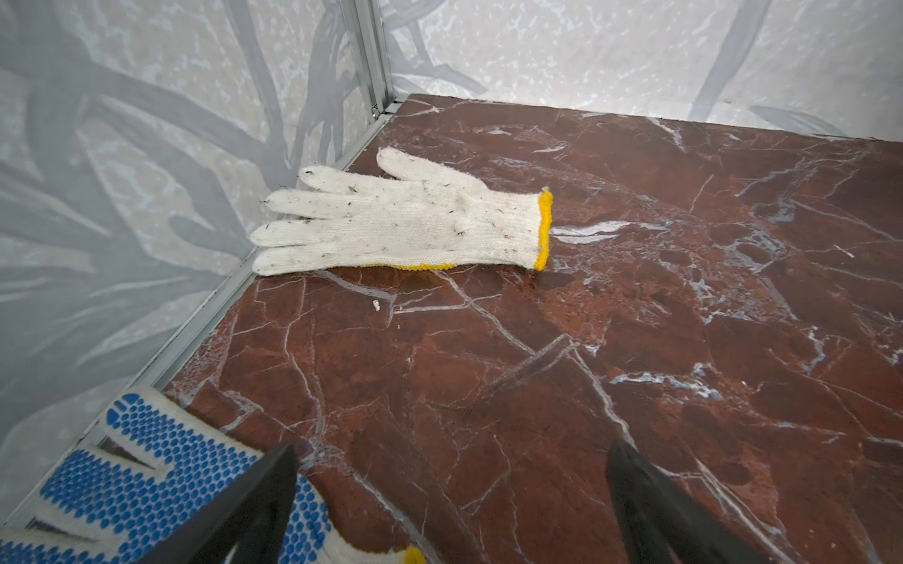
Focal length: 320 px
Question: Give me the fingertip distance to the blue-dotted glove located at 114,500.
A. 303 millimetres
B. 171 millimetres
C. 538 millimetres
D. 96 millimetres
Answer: B

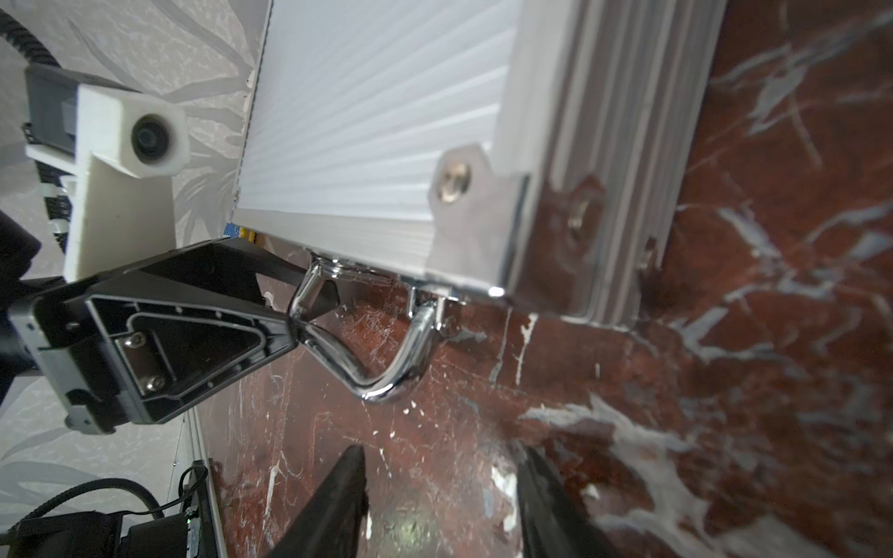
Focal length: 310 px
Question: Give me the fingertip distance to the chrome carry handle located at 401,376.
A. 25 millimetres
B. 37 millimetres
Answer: A

